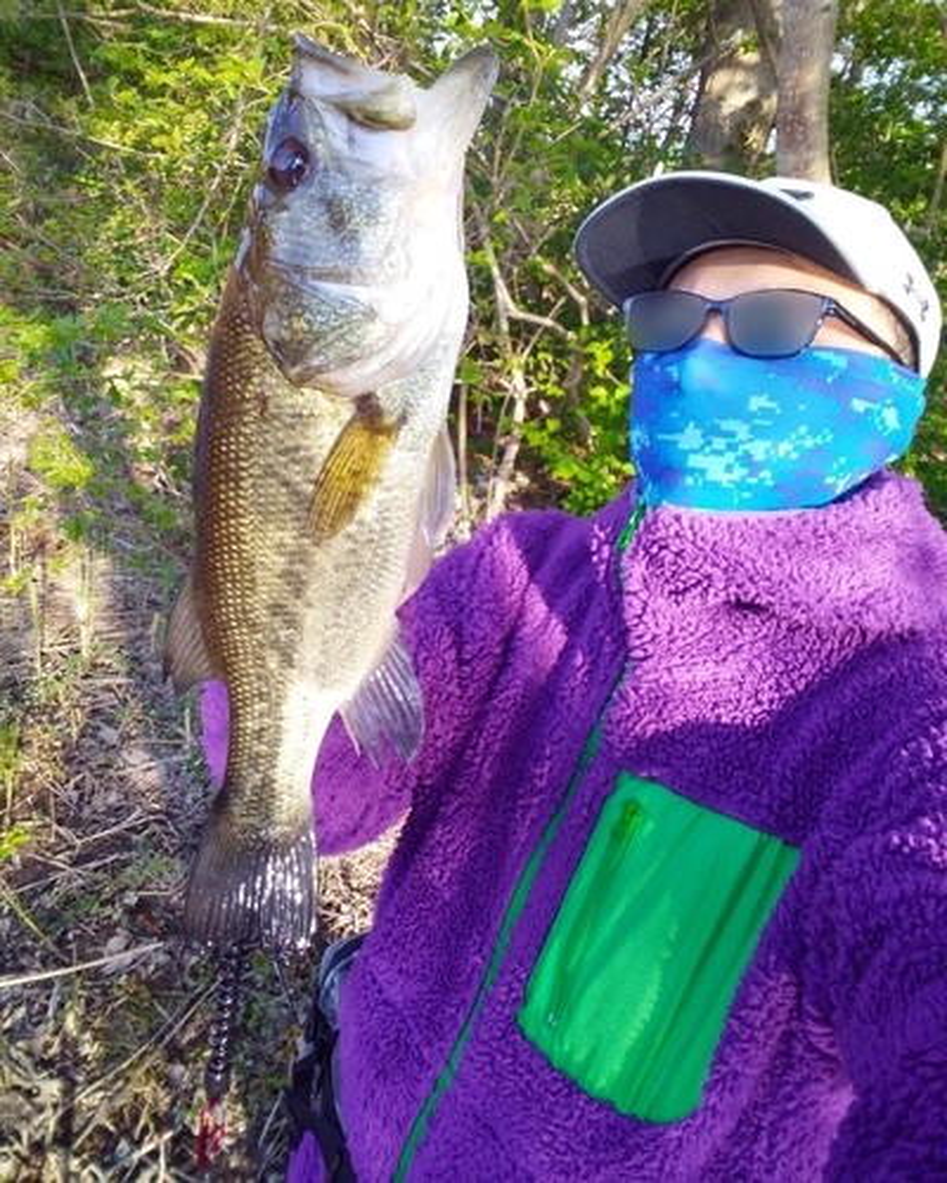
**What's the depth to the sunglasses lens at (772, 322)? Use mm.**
649 millimetres, roughly.

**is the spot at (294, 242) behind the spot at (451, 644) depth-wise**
No.

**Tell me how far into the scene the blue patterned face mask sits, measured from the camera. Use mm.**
It's about 650 millimetres away.

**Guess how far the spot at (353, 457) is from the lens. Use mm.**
It's 623 millimetres away.

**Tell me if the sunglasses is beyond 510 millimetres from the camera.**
Yes.

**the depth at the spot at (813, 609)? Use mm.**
Around 576 millimetres.

